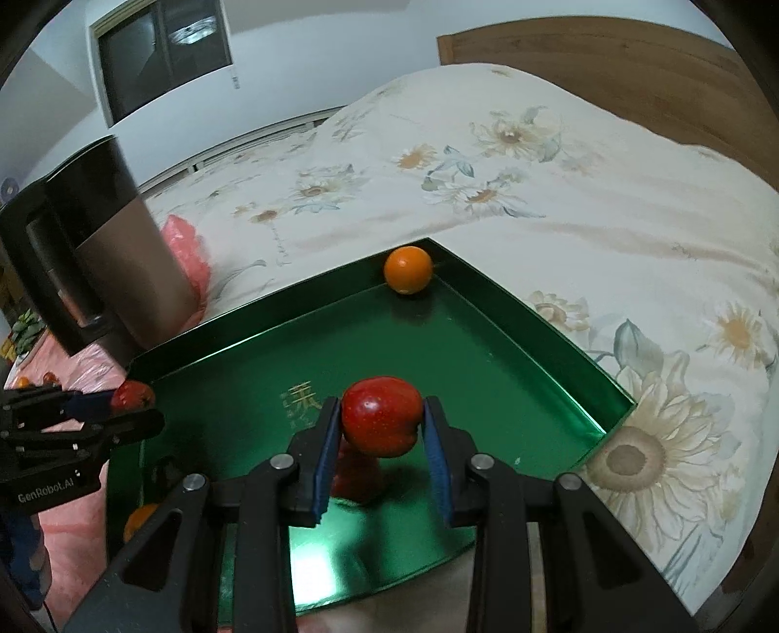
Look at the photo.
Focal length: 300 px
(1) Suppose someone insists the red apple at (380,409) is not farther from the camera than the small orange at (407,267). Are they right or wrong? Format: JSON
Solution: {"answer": "right"}
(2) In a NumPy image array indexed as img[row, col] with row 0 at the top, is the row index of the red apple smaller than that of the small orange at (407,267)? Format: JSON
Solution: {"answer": "no"}
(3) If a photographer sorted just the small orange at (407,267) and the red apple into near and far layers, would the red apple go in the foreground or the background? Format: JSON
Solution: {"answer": "the foreground"}
